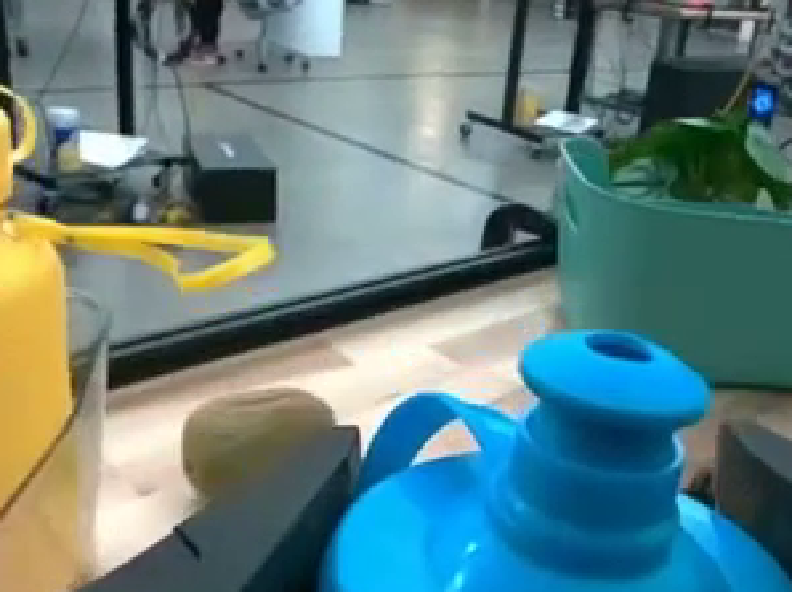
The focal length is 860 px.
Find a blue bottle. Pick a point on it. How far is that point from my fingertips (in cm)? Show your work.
Where the fingertips would meet: at (547, 455), depth: about 11.0 cm
Blue bottle: at (580, 590), depth: about 7.1 cm
Forward = object depth - fingertip depth = 7.1 - 11.0 = -3.9 cm
Right of the fingertips: about -0.1 cm
Down from the fingertips: about 0.5 cm
Distance = sqrt(forward^2 + right^2 + down^2) = sqrt((-3.9)^2 + (-0.1)^2 + 0.5^2) = 3.9 cm
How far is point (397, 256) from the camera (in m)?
3.144
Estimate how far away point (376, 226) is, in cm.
342.0
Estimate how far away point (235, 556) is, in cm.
7.0
